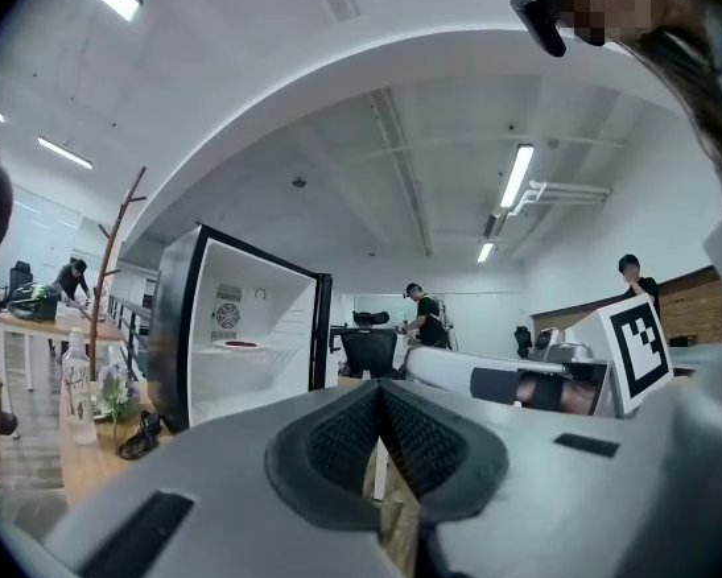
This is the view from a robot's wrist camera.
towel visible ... 0.
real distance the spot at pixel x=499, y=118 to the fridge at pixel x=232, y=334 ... 3.03 m.
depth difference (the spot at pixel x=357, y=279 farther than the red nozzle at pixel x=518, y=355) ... Can't see any red nozzle.
